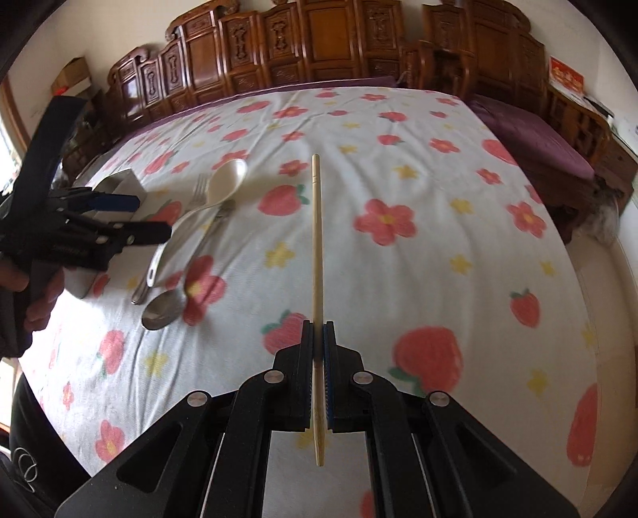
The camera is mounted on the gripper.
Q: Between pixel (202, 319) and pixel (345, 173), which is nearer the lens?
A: Pixel (202, 319).
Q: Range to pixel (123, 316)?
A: 19.0 centimetres.
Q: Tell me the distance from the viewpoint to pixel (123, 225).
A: 12.5 centimetres.
